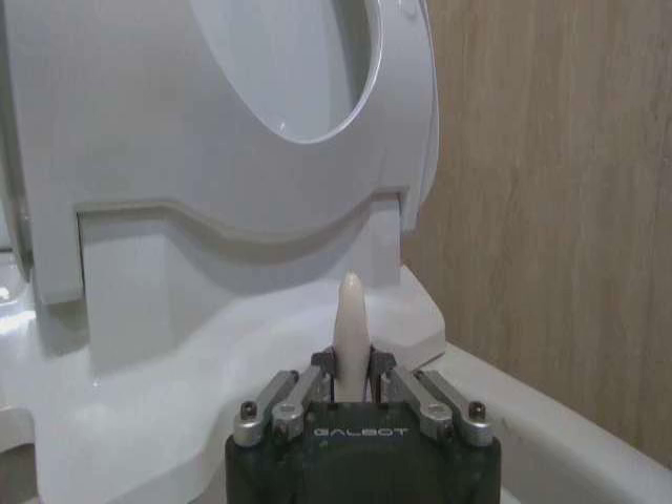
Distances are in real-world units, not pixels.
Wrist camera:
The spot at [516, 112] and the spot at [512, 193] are 4 inches apart.
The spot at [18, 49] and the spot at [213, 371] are 7 inches apart.
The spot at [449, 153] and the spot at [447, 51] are 6 inches apart.
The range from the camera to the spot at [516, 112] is 25 inches.
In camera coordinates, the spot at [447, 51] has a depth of 29 inches.
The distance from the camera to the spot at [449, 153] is 29 inches.
